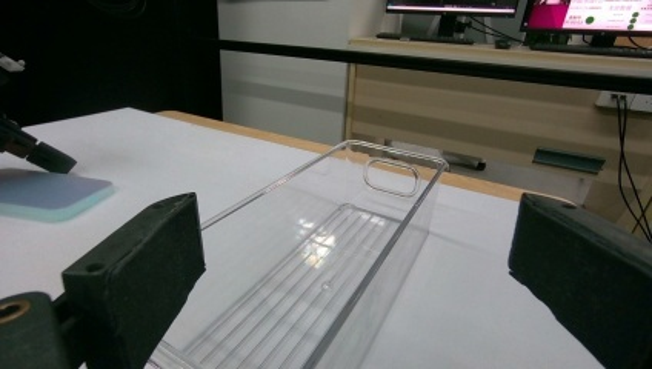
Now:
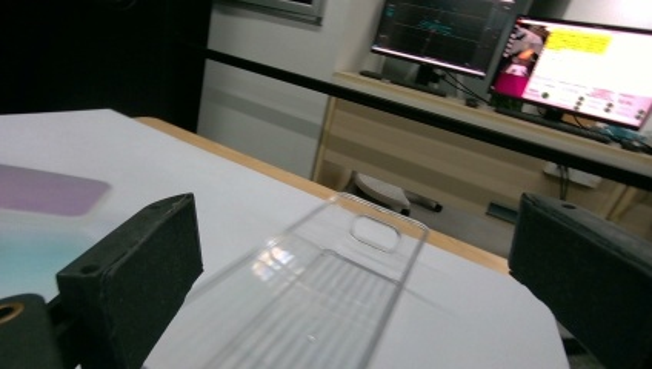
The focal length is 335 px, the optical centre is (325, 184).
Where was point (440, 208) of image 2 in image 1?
[483, 166]
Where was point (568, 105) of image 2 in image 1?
[619, 25]
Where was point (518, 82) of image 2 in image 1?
[555, 11]
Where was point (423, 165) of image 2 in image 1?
[457, 120]
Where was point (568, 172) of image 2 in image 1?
[626, 101]
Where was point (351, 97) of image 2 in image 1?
[368, 60]
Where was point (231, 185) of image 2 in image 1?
[245, 157]
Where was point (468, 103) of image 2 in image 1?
[498, 46]
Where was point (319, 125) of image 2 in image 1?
[342, 98]
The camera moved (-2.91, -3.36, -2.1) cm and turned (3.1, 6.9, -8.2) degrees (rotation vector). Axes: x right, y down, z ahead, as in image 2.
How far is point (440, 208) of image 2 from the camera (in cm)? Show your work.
In image 1: (483, 166)
Lens distortion: small
Without the rotation = (483, 166) rotated by (-3.1, -6.9, 8.2) degrees = (436, 203)
Parallax in y = 203 - 208 = -5 px, too small to triangulate
Depth by eye ≈ 220.8 cm
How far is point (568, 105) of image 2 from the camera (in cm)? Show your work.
In image 1: (619, 25)
Lens distortion: small
Without the rotation = (619, 25) rotated by (-3.1, -6.9, 8.2) degrees = (565, 96)
Parallax in y = 96 - 105 = -9 px, too small to triangulate
Depth by eye ≈ 144.2 cm
